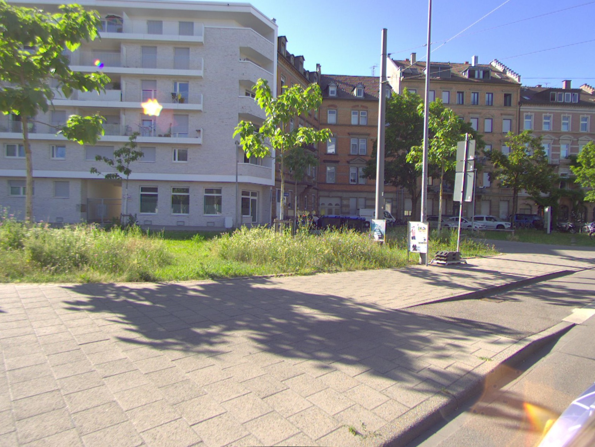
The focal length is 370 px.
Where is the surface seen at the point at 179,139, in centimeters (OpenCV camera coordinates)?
(-988, -679, 3054)

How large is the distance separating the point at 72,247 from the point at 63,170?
90.2ft

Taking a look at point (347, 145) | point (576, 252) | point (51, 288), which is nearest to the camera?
point (51, 288)

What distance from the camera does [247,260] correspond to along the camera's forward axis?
9655 mm

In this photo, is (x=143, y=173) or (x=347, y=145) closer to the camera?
(x=143, y=173)

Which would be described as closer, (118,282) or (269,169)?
(118,282)

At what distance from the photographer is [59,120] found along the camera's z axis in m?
8.64

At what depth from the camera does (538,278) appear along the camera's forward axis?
32.6ft

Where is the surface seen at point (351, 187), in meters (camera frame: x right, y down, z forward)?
(6.97, -4.50, 47.47)

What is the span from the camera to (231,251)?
10.2 meters

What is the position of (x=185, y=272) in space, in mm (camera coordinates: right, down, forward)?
(-2301, 966, 7486)

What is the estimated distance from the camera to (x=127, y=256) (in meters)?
8.30

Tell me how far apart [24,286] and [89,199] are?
30.6 meters

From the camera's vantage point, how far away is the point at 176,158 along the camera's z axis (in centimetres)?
3142

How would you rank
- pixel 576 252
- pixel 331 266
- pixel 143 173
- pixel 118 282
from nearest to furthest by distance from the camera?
1. pixel 118 282
2. pixel 331 266
3. pixel 576 252
4. pixel 143 173

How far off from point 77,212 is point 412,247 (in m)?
30.1

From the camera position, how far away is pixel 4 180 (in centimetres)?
3098

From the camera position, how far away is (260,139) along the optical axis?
1181cm

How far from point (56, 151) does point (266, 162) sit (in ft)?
59.4

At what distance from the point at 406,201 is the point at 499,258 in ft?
117

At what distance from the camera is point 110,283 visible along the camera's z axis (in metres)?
6.36

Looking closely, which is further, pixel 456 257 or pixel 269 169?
pixel 269 169

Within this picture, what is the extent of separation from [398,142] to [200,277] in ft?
85.1
